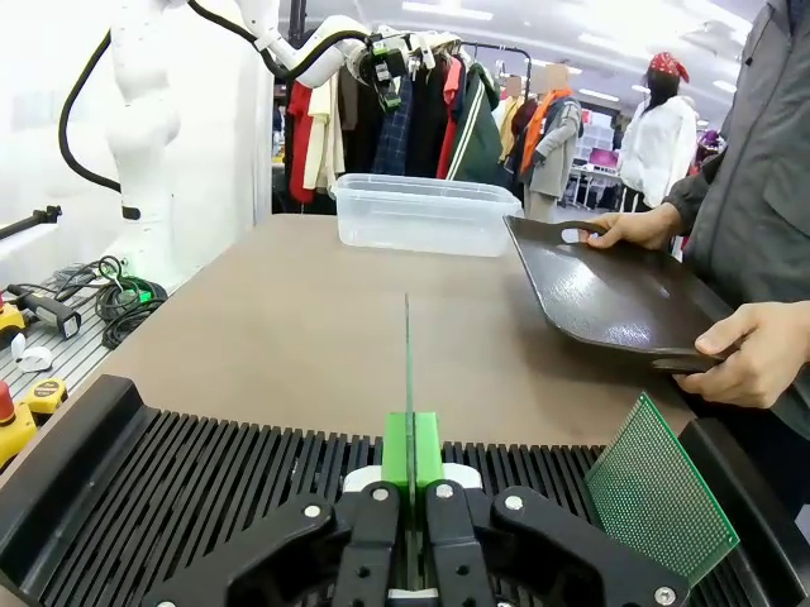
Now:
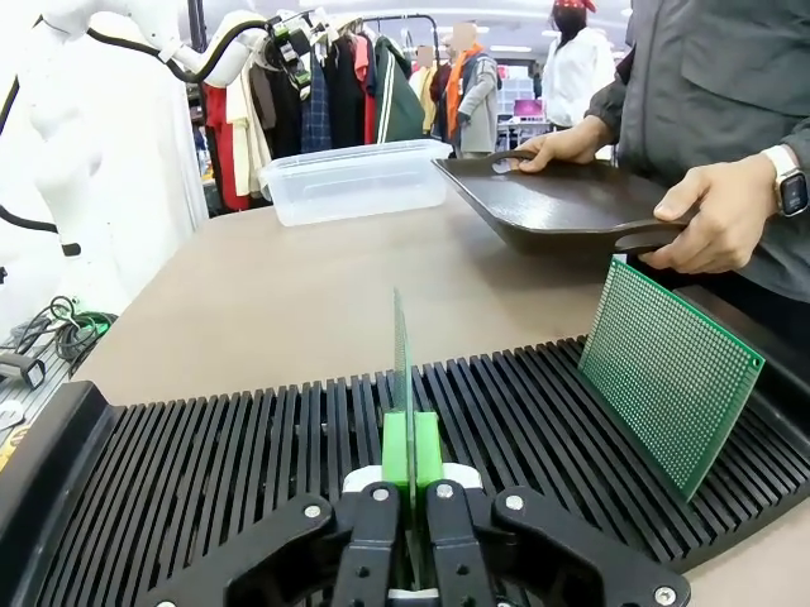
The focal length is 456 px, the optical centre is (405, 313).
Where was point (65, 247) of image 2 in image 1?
[125, 209]
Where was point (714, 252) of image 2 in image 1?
[742, 391]
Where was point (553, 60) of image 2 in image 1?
[638, 121]
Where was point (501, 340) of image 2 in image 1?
[523, 431]
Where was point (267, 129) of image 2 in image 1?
[346, 130]
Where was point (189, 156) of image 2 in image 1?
[264, 134]
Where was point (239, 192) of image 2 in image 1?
[306, 185]
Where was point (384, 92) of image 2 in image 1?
[467, 120]
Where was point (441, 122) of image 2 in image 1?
[516, 155]
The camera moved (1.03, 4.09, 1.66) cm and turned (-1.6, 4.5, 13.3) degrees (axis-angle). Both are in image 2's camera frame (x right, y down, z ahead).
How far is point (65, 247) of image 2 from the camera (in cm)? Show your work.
Match in image 1: (125, 209)
Lens distortion: too large to triangulate
Estimated depth ≈ 71.3 cm
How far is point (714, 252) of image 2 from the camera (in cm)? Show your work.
Match in image 1: (742, 391)
Lens distortion: too large to triangulate
Estimated depth ≈ 30.2 cm
